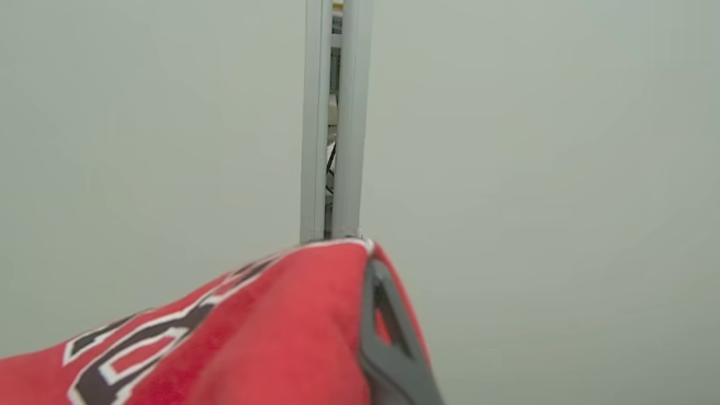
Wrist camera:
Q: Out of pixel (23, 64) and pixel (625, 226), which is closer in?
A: pixel (23, 64)
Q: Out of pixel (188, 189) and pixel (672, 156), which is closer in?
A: pixel (188, 189)
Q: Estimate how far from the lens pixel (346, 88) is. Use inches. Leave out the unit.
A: 26
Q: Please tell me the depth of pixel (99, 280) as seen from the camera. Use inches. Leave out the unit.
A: 25
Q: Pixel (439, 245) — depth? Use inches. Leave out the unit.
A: 29
